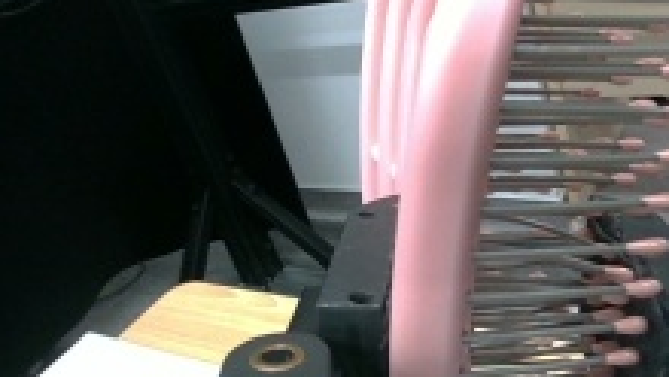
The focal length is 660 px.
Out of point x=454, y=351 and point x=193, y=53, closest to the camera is point x=454, y=351.
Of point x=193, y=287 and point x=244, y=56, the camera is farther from point x=244, y=56.
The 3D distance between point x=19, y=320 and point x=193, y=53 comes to 0.7 metres.
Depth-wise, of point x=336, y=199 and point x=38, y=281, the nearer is point x=38, y=281.
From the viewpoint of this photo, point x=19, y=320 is 1.5 metres away.
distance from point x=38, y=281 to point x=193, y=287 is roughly 1.0 metres
